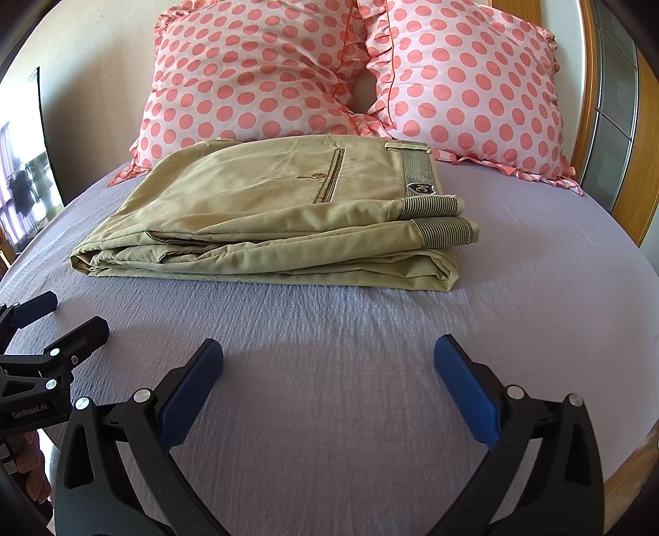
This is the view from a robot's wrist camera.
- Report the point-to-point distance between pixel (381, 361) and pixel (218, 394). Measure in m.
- 0.076 m
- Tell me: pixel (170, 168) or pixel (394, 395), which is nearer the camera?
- Pixel (394, 395)
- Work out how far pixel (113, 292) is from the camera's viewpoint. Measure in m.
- 0.140 m
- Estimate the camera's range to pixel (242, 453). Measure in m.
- 0.078 m
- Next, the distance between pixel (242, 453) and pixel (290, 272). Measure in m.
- 0.098 m
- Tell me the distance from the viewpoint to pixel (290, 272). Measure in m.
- 0.142 m
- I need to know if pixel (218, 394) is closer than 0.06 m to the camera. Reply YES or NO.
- NO
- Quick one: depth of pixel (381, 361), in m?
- 0.110 m
